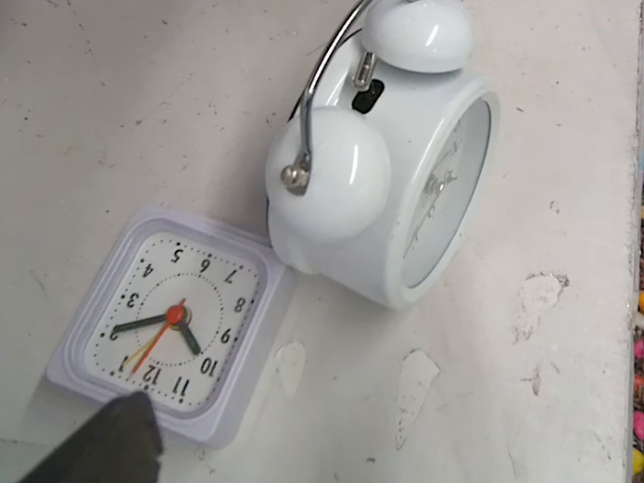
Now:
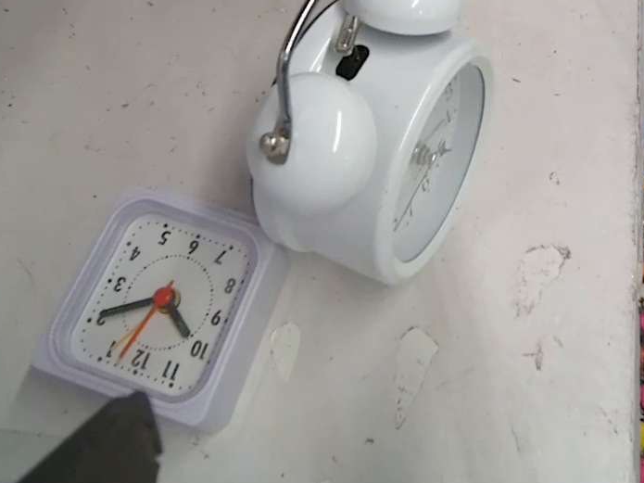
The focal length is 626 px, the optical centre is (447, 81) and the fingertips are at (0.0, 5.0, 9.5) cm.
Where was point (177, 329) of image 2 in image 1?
[188, 346]
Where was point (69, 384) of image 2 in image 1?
[81, 396]
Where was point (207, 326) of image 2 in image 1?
[216, 344]
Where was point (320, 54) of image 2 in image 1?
[336, 87]
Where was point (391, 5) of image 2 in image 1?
[407, 43]
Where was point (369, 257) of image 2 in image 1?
[378, 284]
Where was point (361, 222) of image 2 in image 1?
[373, 250]
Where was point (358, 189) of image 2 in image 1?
[371, 220]
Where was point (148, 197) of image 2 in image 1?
[163, 215]
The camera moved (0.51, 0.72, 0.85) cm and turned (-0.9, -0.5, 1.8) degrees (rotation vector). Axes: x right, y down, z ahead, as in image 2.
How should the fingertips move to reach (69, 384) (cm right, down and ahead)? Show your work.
In image 1: (81, 396)
Lens distortion: small
Corrected for the turn = (81, 396) rotated by (0.9, 0.5, -1.8) degrees = (101, 393)
Shift in x = 101 − 69 = 32 px
Pixels from centre = 101 − 447 = -346 px
Depth = (focal length × move right − pixels from centre × move ahead) / shift = (626 × 0.51 − (-346) × 0.85) / 32 = (319.26 − (-294.1)) / 32 = 613.36 / 32 = 19.2 cm
Right of the camera ≈ -11.6 cm
Down from the camera ≈ 8.7 cm
From the fingertips = (right, down, depth) − fingertips = (-11.6, 8.7, 19.2) − (0.0, 5.0, 9.5) = (-11.6, 3.7, 9.7) cm
If I closed now, would that point be between the fingertips? no
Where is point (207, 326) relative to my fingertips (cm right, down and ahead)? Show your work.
In image 1: (216, 344)
Lens distortion: small
Corrected for the turn = (216, 344) rotated by (0.9, 0.5, -1.8) degrees = (232, 339)
Shift in x = 232 − 207 = 25 px
Pixels from centre = 232 − 447 = -215 px
Depth = (focal length × move right − pixels from centre × move ahead) / shift = (626 × 0.51 − (-215) × 0.85) / 25 = (319.26 − (-182.75)) / 25 = 502.01 / 25 = 20.1 cm
Right of the camera ≈ -7.7 cm
Down from the camera ≈ 7.4 cm
From the fingertips = (right, down, depth) − fingertips = (-7.7, 7.4, 20.1) − (0.0, 5.0, 9.5) = (-7.7, 2.4, 10.6) cm
If I closed now, would that point be between the fingertips? no
